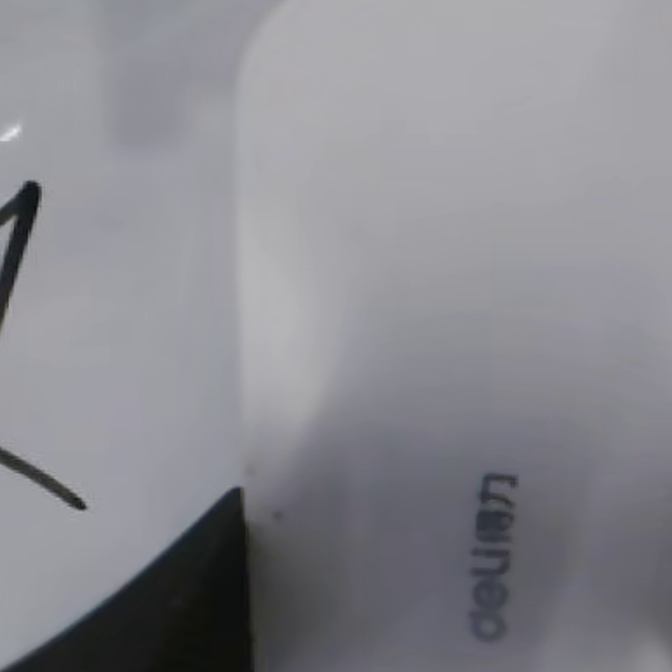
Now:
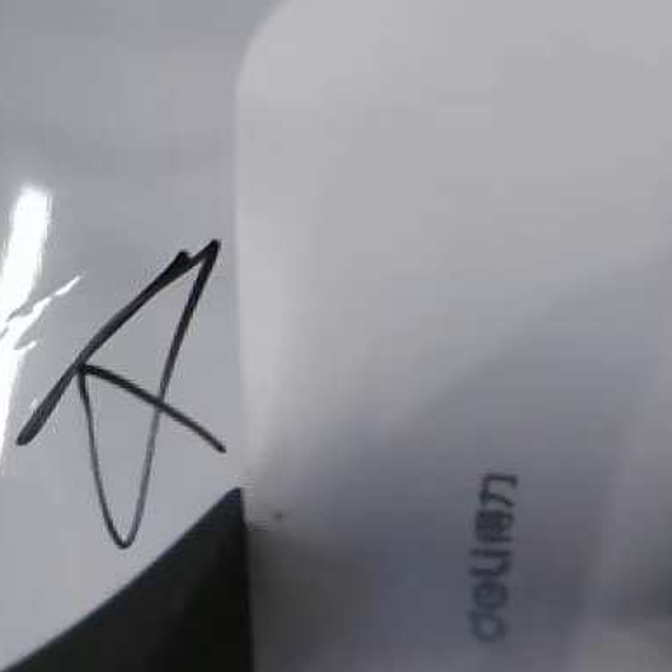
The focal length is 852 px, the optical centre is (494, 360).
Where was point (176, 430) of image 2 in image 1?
[3, 477]
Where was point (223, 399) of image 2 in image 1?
[73, 431]
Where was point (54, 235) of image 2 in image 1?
out of view
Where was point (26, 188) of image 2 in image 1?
out of view
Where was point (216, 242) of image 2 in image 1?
[36, 186]
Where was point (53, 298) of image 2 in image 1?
out of view
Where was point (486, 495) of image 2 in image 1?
moved
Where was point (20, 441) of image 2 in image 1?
out of view
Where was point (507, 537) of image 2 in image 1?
moved
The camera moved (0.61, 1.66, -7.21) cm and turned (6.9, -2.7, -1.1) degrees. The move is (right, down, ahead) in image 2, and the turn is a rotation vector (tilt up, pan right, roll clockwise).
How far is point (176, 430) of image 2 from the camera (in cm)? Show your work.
Same point in image 1: (3, 477)
Lens distortion: small
With the camera's turn undone = (3, 477) rotated by (-6.9, 2.7, 1.1) degrees = (41, 570)
Shift in y = 570 - 430 = 140 px
Pixels from centre = 570 - 360 = 210 px
Depth = (focal length × move down - pixels from centre × move ahead) / shift = (852 × 1.66 - 210 × (-7.21)) / 140 = (1414.32 - (-1514.1)) / 140 = 2928.42 / 140 = 20.9 cm
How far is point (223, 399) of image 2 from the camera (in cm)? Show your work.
Same point in image 1: (73, 431)
Lens distortion: small
With the camera's turn undone = (73, 431) rotated by (-6.9, 2.7, 1.1) degrees = (113, 525)
Shift in y = 525 - 399 = 126 px
Pixels from centre = 525 - 360 = 165 px
Depth = (focal length × move down - pixels from centre × move ahead) / shift = (852 × 1.66 - 165 × (-7.21)) / 126 = (1414.32 - (-1189.65)) / 126 = 2603.97 / 126 = 20.7 cm
